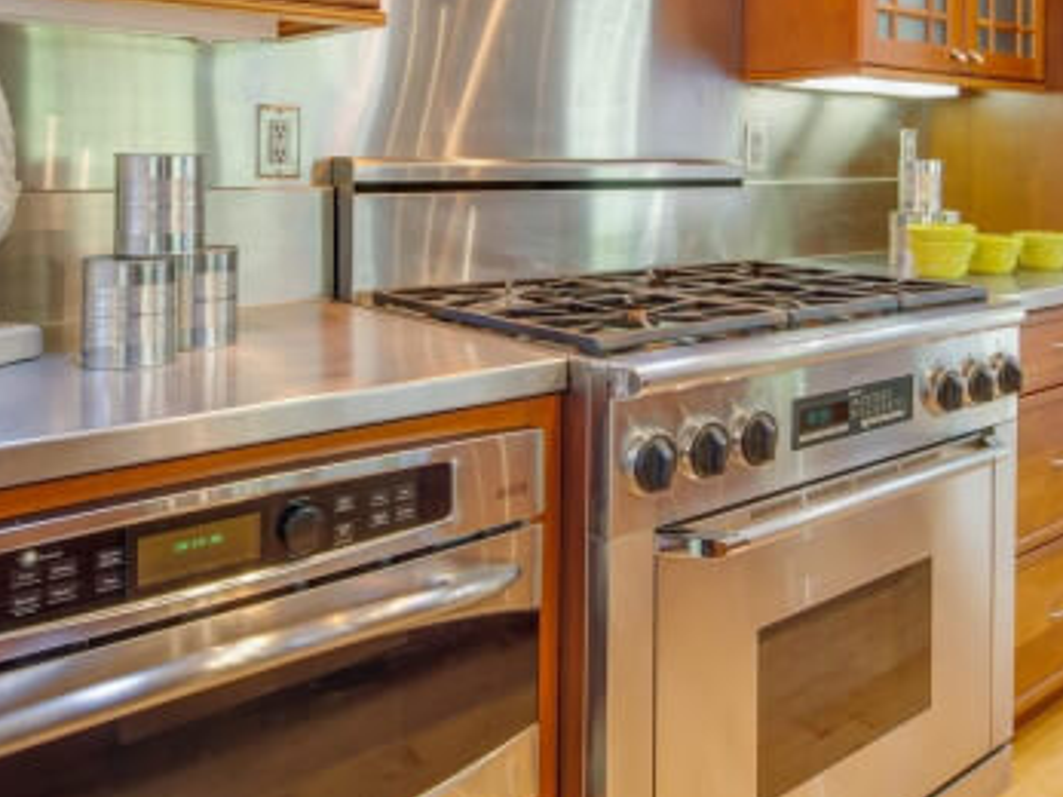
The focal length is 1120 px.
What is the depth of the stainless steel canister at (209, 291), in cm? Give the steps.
Edges: (208, 244), (208, 350)
Actual size ≈ 13.1 cm
Size in the image = 350 - 244 = 106 px
Depth = focal length × actual size / size in the image = 1120 × 13.1 / 106 = 138.4 cm
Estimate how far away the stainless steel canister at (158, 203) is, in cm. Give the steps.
Edges: (157, 152), (157, 255)
Actual size ≈ 12.3 cm
Size in the image = 255 - 152 = 103 px
Depth = focal length × actual size / size in the image = 1120 × 12.3 / 103 = 133.7 cm
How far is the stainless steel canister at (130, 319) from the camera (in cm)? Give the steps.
Edges: (130, 255), (130, 370)
Actual size ≈ 12.7 cm
Size in the image = 370 - 255 = 115 px
Depth = focal length × actual size / size in the image = 1120 × 12.7 / 115 = 123.7 cm
